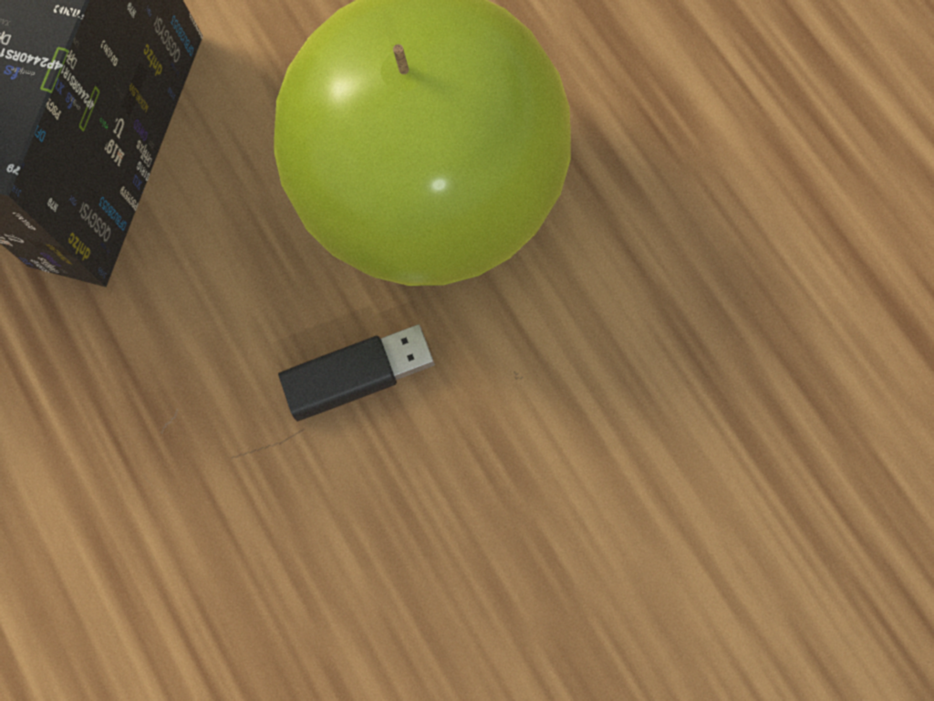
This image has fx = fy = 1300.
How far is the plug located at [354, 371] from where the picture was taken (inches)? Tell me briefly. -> Around 14.4 inches.
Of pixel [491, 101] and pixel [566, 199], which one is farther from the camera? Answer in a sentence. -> It's pixel [566, 199].
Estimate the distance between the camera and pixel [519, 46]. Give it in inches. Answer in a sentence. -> Pixel [519, 46] sits about 13.0 inches away.
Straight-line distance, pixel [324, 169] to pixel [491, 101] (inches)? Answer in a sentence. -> It's about 1.8 inches.
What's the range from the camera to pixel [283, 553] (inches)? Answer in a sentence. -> It's roughly 14.3 inches from the lens.
